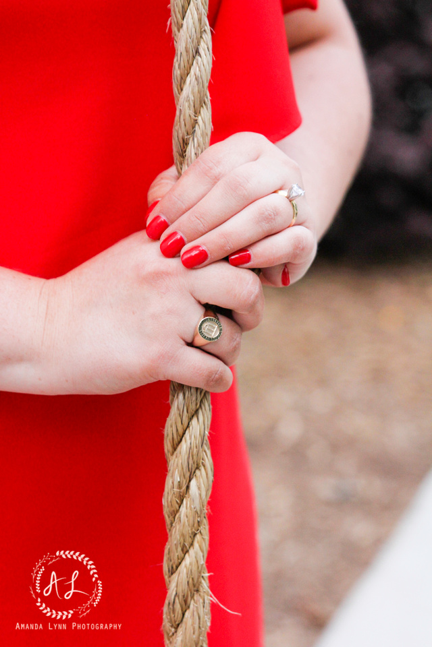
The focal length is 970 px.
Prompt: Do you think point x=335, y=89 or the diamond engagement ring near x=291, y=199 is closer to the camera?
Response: Should be the diamond engagement ring near x=291, y=199.

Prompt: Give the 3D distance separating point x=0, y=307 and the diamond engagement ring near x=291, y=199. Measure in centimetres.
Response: Around 16.3 cm, point to point.

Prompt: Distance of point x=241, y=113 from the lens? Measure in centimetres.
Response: 54.4 cm, roughly.

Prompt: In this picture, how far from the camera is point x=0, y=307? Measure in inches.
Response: I'd say 19.7 in.

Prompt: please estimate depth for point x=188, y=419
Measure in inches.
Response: I'd estimate 19.9 in.

